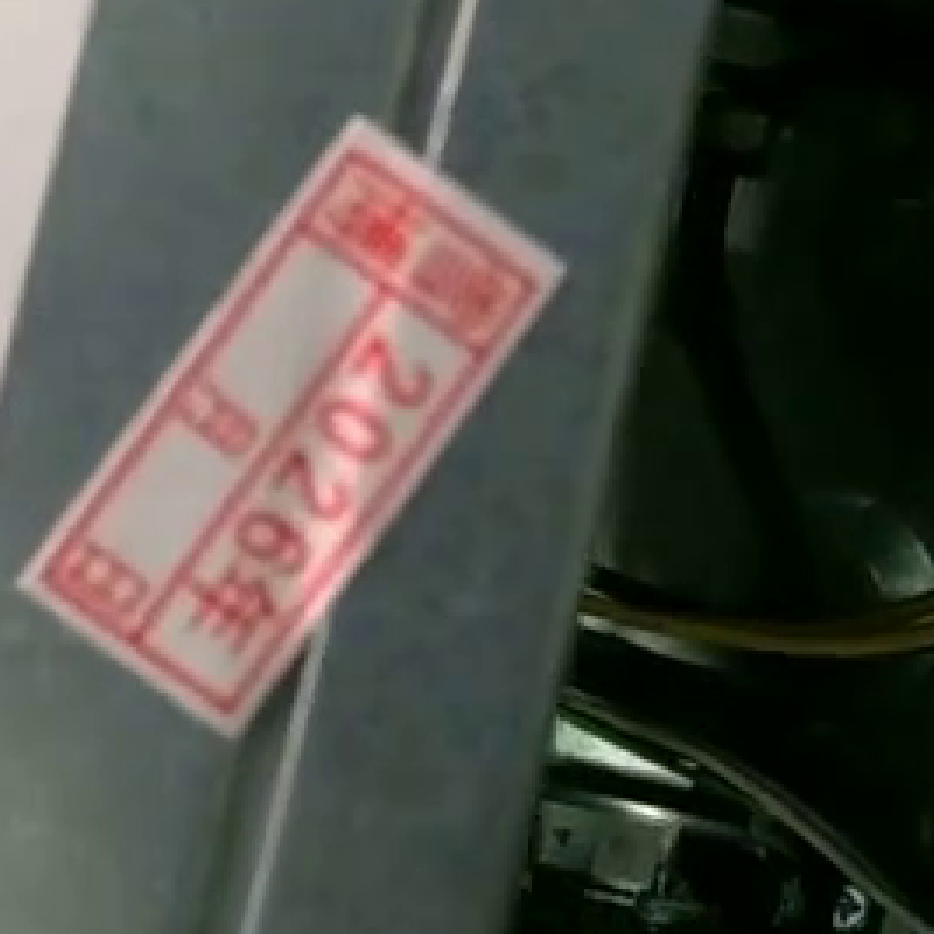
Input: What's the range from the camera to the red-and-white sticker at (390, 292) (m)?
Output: About 0.036 metres
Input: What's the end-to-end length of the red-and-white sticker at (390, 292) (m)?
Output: About 0.015 metres
